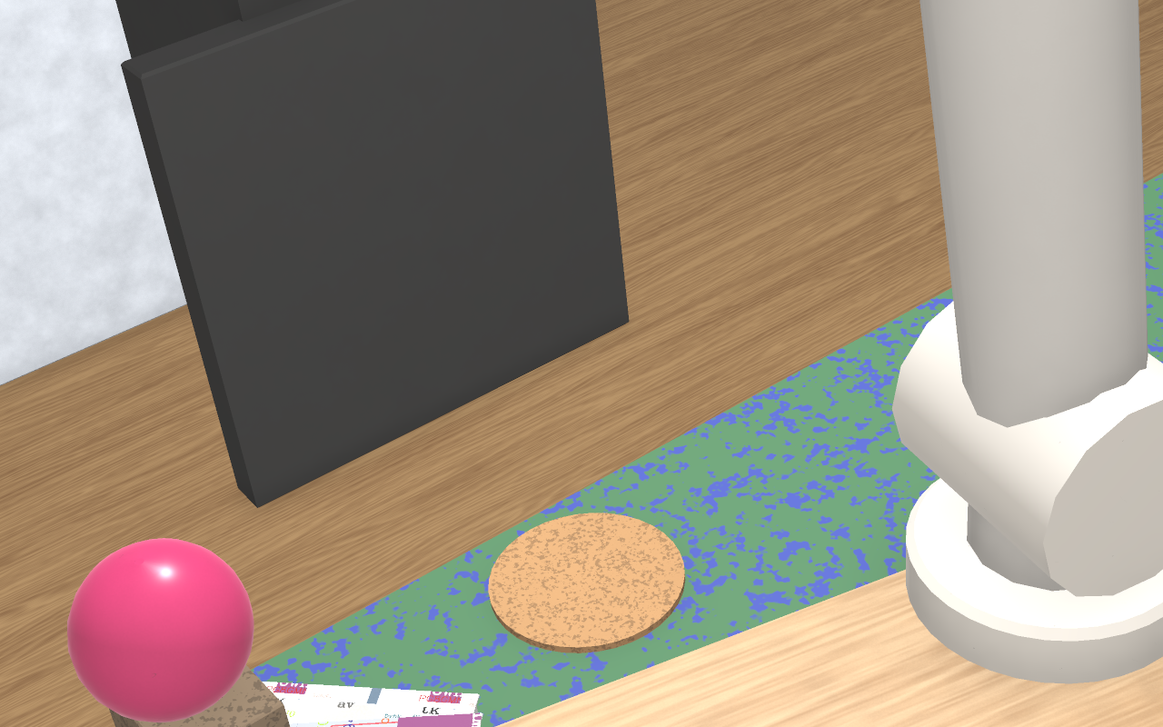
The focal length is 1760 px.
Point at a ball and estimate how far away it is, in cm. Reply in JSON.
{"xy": [160, 630], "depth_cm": 61.4}
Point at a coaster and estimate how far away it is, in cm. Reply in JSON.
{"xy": [586, 582], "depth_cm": 89.8}
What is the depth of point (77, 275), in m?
2.670
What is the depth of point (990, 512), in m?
0.792
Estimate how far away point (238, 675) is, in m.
0.644
